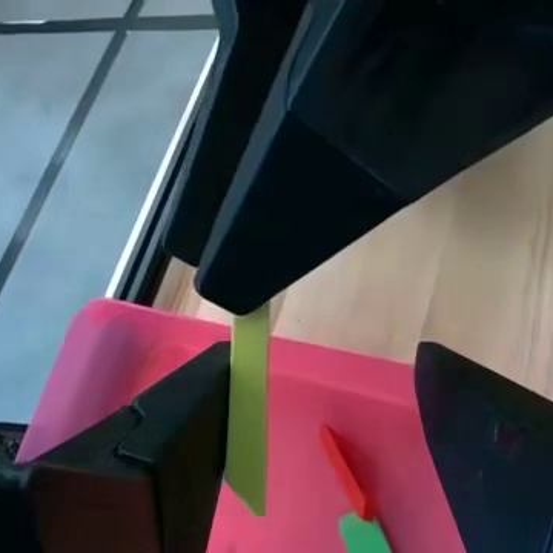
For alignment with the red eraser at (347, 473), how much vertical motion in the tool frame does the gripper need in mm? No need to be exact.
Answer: Down by 125 millimeters
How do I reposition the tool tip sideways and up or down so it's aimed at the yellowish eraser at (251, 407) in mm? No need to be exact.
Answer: Left by 17 millimeters and down by 0 millimeters
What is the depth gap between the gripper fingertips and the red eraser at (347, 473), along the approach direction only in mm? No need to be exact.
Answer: Around 110 millimeters
